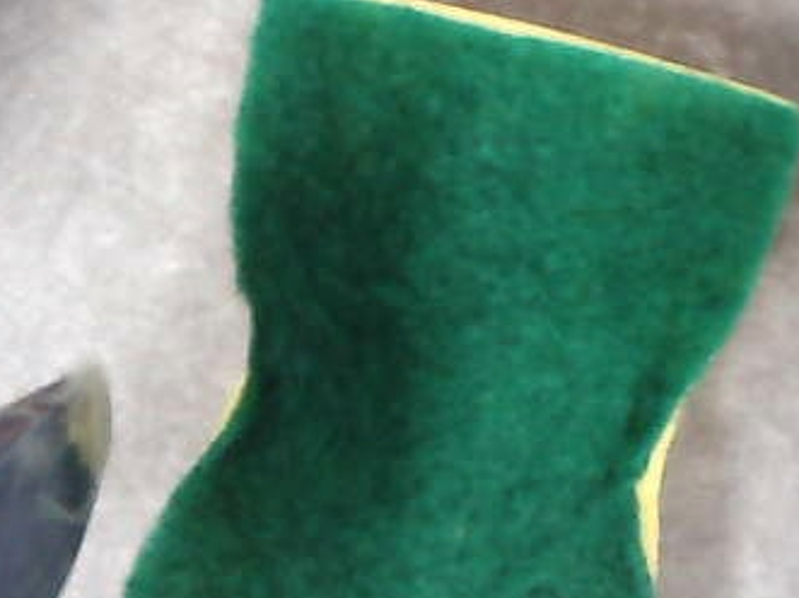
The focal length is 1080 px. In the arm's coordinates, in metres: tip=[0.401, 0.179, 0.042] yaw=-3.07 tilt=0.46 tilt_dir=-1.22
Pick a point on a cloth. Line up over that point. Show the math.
Cloth: pixel (452, 411)
Going straight down, the gripper lands at: (491, 397)
Offset right in the picture: about -0.004 m
Offset up in the picture: about -0.001 m
Picture right, in the arm's axes = (cos(yaw), sin(yaw)) = (cos(-3.07), sin(-3.07)) = (-0.997, -0.072)
Picture up, in the arm's axes = (-sin(yaw), cos(yaw)) = (0.072, -0.997)
Move = offset right * picture right + offset up * picture up = -0.004 * (-0.997, -0.072) + (-0.001) * (0.072, -0.997) = (0.004, 0.001) m
Goal = tip + move = (0.401, 0.179) + (0.004, 0.001) = (0.405, 0.180) m
Length of the move = sqrt(0.004^2 + 0.001^2) = 0.004 m
Lined up before the move (within 0.02 m)? 0.004 < 0.02, so yes
